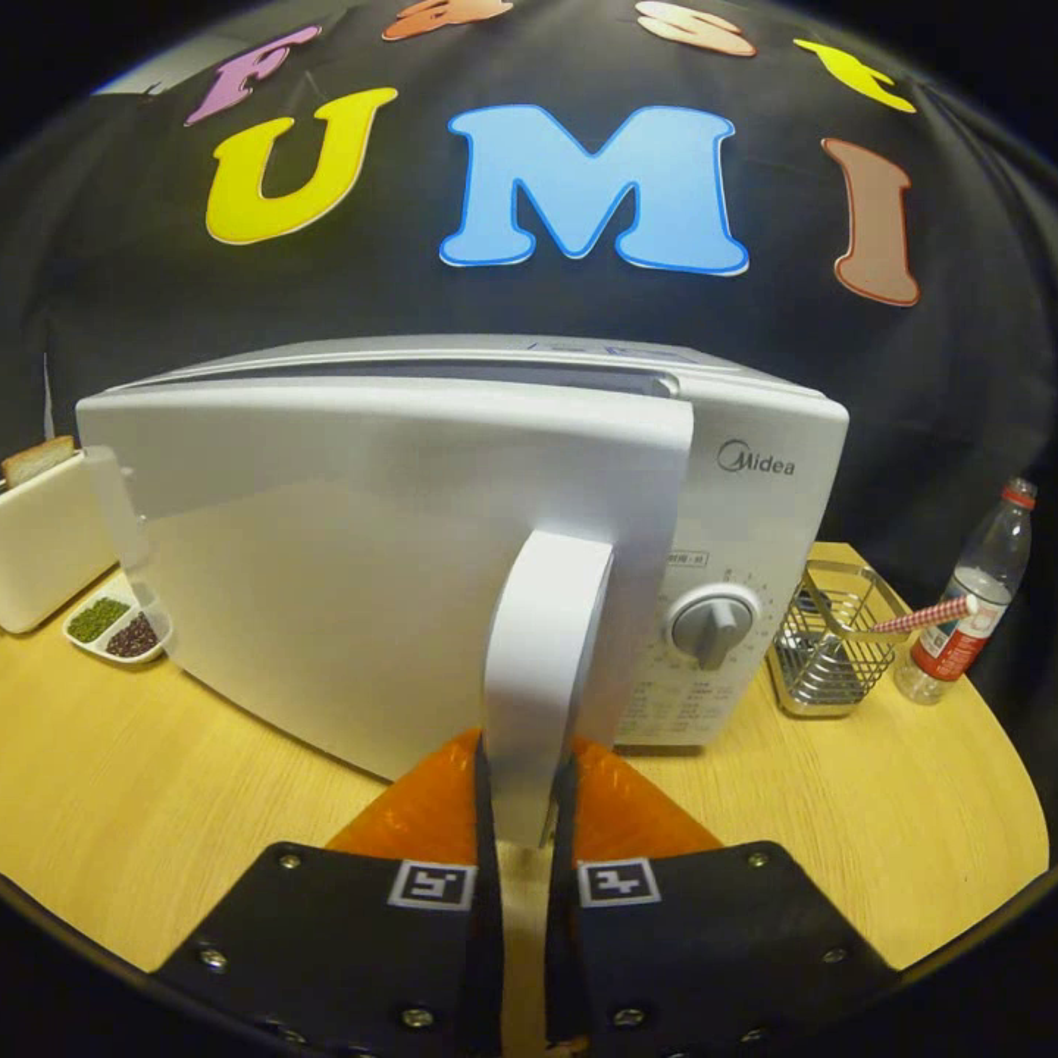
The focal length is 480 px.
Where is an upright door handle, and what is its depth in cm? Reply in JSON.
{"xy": [545, 647], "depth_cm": 9.5}
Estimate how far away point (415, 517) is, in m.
0.117
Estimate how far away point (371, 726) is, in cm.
18.3
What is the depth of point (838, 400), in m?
0.462
